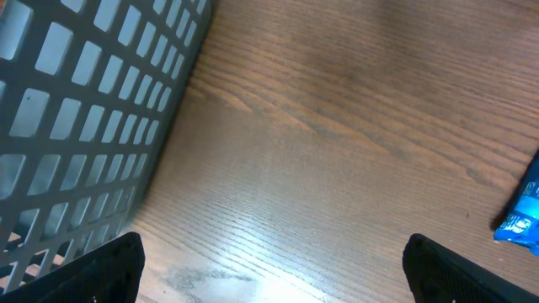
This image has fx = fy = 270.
the blue packet ahead of fingertips along the approach axis (inches): 5.3
the blue packet side-to-side offset from the jaws (inches; count right as positive): 9.5
